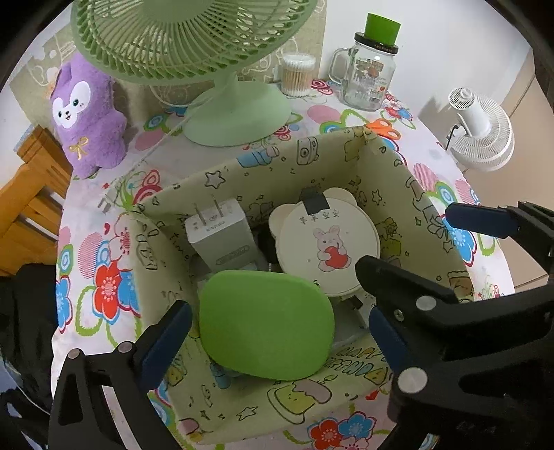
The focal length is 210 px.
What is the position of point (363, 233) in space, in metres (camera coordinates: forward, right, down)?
(0.142, 0.059, -0.006)

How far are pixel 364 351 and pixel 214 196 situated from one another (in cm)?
14.3

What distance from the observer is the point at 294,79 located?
0.923 ft

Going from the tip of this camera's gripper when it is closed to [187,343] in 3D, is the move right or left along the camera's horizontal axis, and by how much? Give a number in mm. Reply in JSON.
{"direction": "left", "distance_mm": 57}

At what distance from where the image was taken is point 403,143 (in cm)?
27.9

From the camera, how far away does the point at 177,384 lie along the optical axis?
82 millimetres

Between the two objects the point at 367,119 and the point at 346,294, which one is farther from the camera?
the point at 367,119

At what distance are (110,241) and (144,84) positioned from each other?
0.191m

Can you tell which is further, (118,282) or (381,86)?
(381,86)

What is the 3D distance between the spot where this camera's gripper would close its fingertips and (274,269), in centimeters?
6.2

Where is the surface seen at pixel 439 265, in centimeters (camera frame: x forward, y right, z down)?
(11.9, 11.4, 1.7)

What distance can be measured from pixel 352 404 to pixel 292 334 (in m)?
0.123

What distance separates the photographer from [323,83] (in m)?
0.341

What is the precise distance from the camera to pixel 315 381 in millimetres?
105

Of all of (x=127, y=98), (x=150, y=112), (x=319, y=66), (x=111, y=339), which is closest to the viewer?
(x=111, y=339)

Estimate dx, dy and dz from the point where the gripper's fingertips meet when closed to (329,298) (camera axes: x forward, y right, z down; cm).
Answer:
(0.0, 3.3, 0.2)

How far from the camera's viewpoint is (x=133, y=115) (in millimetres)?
280

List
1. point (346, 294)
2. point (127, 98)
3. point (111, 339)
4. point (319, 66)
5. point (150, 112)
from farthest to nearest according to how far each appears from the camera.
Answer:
1. point (319, 66)
2. point (150, 112)
3. point (127, 98)
4. point (111, 339)
5. point (346, 294)

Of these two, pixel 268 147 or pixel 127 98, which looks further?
pixel 127 98

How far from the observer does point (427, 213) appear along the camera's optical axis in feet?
0.399

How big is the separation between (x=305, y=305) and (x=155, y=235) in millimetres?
109

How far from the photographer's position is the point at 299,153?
0.136 meters

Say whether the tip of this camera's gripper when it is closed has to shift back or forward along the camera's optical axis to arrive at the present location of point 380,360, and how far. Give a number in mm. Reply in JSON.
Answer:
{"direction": "back", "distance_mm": 36}

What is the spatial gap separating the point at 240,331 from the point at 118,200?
0.253 meters

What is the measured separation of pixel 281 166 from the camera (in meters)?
0.139

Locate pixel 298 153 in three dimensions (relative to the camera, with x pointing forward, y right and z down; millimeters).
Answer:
(136, 14, -60)

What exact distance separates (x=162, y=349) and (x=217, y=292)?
0.210ft
